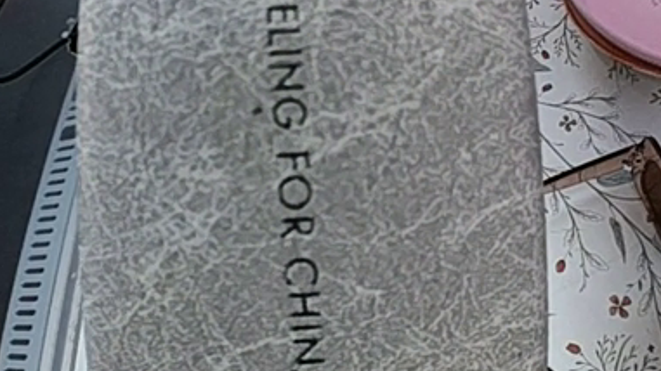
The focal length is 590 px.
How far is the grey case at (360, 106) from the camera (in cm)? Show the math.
True span ≈ 6.2 cm
Opposite edges: (80, 106), (533, 106)
Apparent span = 533 - 80 = 453 px
Depth = focal length × true span / apparent span = 590 × 6.2 / 453 = 8.1 cm
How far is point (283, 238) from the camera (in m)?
0.075
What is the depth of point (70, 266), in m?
0.381
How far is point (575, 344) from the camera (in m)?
0.277
